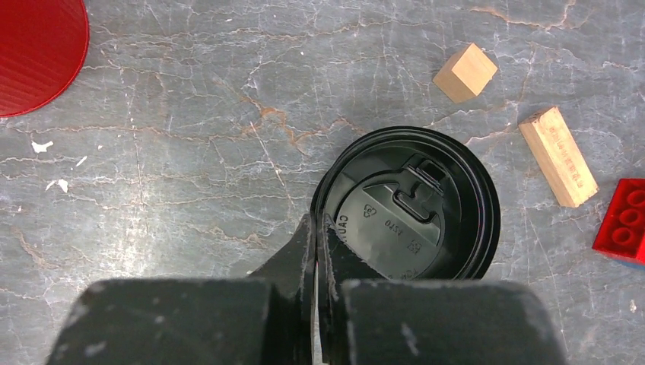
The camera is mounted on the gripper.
[INFO] Euclidean distance the small wood block near [466, 72] to the small pale wooden block near [543, 128]: 3.1 in
[INFO] longest extent of the small pale wooden block near [543, 128]: 3.0 in
[INFO] the small wood block near [466, 72]/the black lid near [406, 194] closer to camera: the black lid
